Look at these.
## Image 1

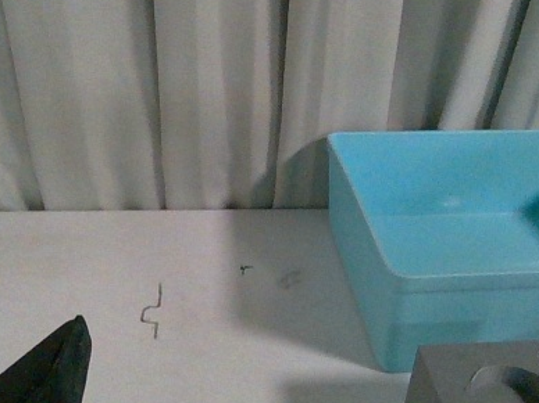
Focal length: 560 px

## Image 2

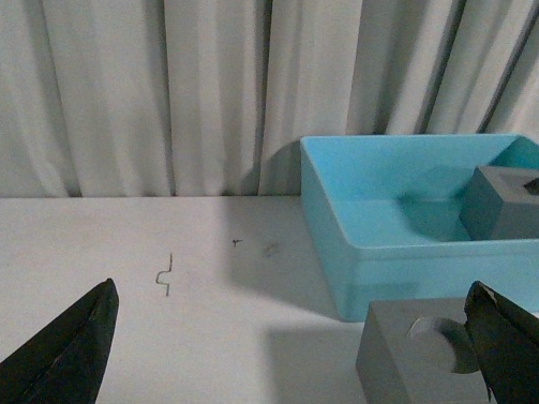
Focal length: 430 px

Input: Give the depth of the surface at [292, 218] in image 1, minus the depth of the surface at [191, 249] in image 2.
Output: 9.3 cm
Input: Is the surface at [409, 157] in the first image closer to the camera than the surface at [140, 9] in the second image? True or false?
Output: False
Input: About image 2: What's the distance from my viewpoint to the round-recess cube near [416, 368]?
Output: 29.6 cm
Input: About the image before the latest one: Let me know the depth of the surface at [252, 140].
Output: 58.0 cm
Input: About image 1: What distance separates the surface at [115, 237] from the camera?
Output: 58.0 cm
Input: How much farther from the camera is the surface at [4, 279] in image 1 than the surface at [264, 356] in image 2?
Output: 11.5 cm
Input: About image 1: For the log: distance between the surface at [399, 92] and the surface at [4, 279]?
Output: 43.1 cm
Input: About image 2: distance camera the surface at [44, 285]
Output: 46.2 cm
